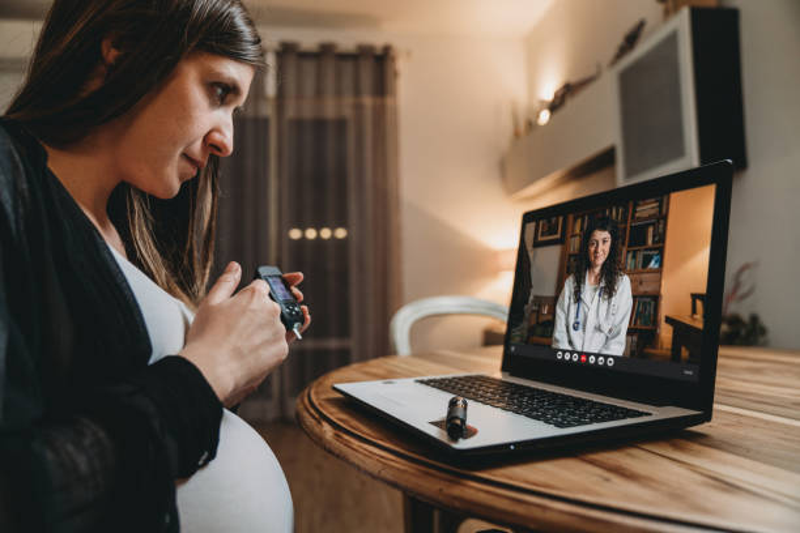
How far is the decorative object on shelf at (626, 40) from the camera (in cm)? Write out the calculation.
Edges: (642, 18), (616, 62)
True size ≈ 25.4 cm
Size in the image = √((642 - 616)² + (62 - 18)²) = 51 px
Focal length ≈ 470 px
Depth = focal length × true size / size in the image = 470 × 25.4 / 51 = 234.1 cm
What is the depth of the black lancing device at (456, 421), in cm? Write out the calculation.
Edges: (457, 396), (455, 441)
True size ≈ 3.9 cm
Size in the image = √((457 - 455)² + (441 - 396)²) = 45 px
Depth = focal length × true size / size in the image = 470 × 3.9 / 45 = 40.7 cm
